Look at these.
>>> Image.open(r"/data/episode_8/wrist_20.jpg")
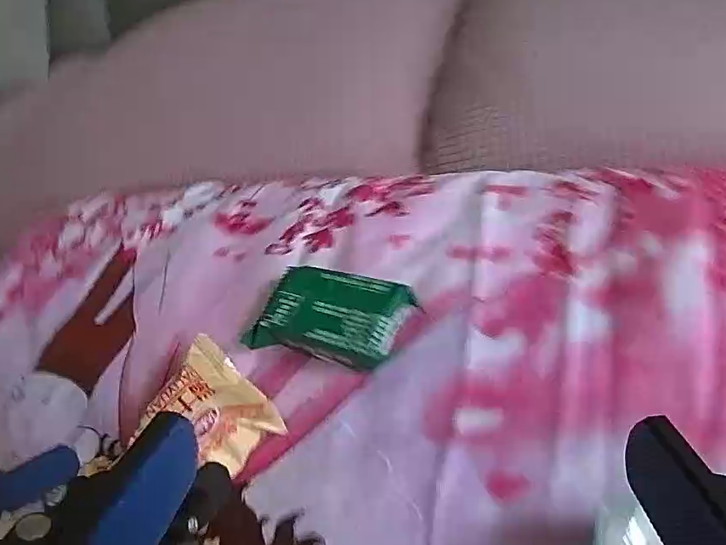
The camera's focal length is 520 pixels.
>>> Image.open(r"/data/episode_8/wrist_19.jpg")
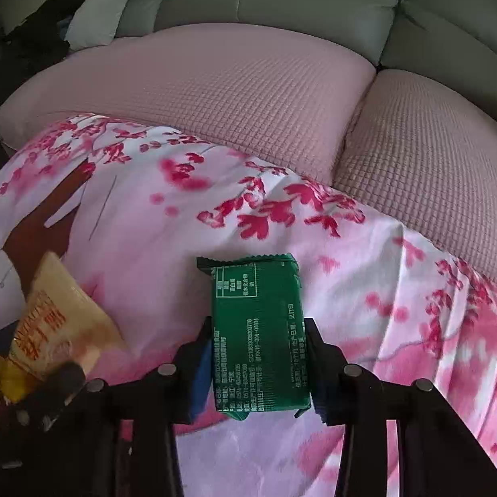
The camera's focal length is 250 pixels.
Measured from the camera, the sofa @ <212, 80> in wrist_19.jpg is 10.2 in away.
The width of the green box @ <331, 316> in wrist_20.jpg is 1.7 in.
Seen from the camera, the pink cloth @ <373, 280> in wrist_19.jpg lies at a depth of 5.2 in.
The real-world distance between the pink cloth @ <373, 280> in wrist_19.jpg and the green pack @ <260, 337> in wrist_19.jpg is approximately 3.0 in.
